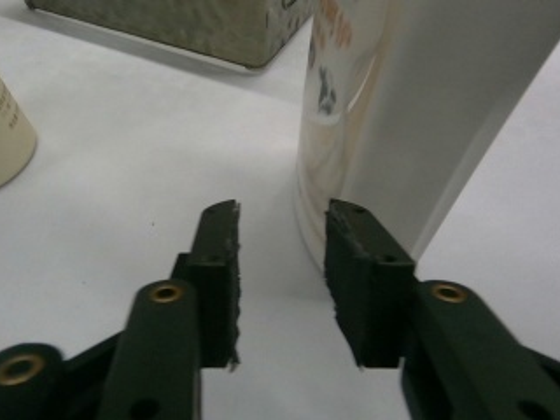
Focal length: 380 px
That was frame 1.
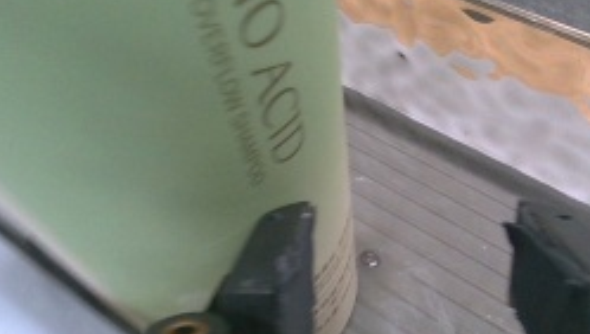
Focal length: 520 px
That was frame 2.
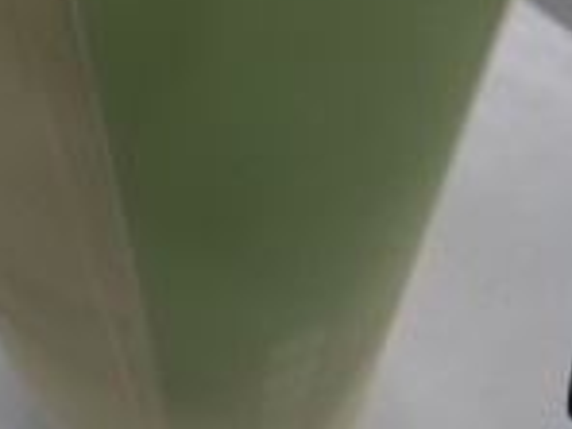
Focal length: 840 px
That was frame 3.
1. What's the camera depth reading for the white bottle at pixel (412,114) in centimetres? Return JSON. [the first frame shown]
{"result_cm": 11.2}
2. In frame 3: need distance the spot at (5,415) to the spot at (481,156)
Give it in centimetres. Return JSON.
{"result_cm": 13.4}
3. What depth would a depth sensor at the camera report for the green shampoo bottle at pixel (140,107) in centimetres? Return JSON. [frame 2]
{"result_cm": 7.4}
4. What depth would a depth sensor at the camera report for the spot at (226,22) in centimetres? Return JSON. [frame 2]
{"result_cm": 7.1}
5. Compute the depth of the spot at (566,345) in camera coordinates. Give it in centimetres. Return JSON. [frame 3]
{"result_cm": 20.0}
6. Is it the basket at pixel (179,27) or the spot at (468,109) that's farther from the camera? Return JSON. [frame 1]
{"result": "basket at pixel (179,27)"}
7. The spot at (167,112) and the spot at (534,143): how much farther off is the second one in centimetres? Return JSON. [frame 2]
{"result_cm": 12.7}
